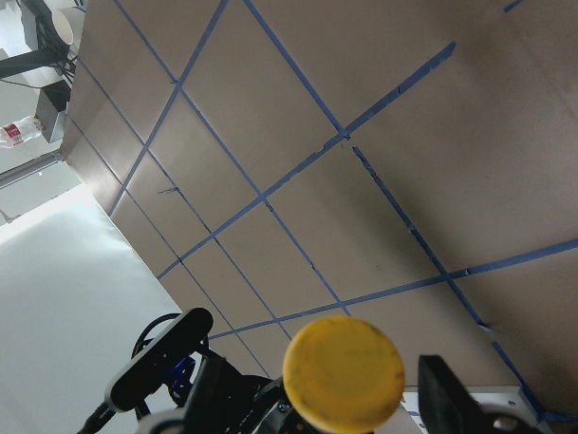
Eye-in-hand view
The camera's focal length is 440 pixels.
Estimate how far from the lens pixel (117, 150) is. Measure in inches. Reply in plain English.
Around 41.6 in.
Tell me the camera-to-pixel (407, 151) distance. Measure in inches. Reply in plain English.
20.8 in from the camera.
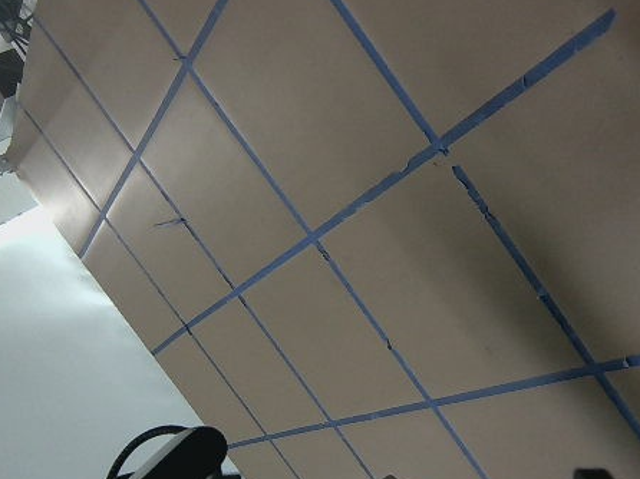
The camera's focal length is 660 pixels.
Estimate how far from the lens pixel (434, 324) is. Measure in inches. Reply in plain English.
Around 27.2 in.
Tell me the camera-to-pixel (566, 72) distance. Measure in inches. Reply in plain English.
17.7 in from the camera.
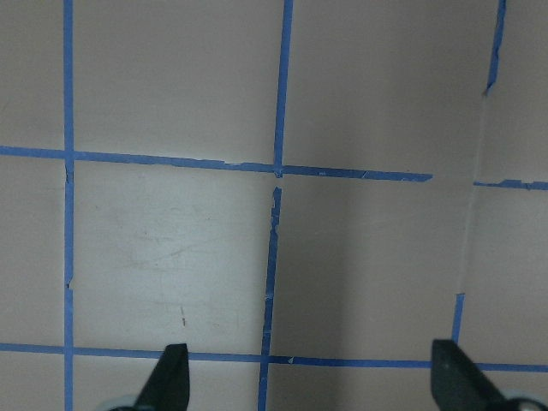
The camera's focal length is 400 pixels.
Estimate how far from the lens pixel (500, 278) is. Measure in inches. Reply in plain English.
Around 19.7 in.
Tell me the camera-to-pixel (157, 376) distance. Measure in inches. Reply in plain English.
4.7 in from the camera.
